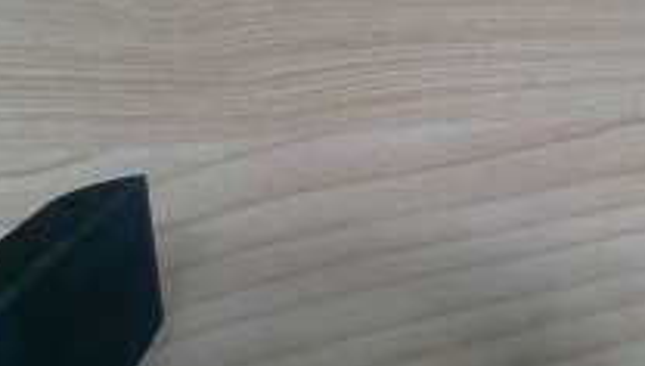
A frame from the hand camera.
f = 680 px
The 3D distance between the surface at <634, 103> and the surface at <497, 330> comes to 0.09 m.
Along the camera's viewing axis, the surface at <82, 63> is 0.17 m out.
Measured point to point, the surface at <541, 7> and the surface at <581, 125> are 0.05 m apart.
The camera depth at the surface at <634, 103> is 0.20 m.
From the lens, the surface at <581, 125> is about 0.19 m away.
Relative to the camera, the surface at <541, 7> is deeper than the surface at <497, 330> by 0.07 m.
In this image, the depth of the surface at <395, 57> is roughly 0.19 m.
The surface at <336, 234> lies at roughly 0.15 m from the camera.
